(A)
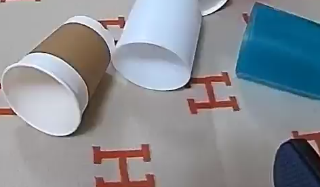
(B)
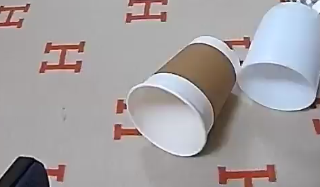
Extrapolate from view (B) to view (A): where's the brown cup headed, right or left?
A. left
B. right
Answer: A
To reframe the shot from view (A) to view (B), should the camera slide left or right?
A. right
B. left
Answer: B
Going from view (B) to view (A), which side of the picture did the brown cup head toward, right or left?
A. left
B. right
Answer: A
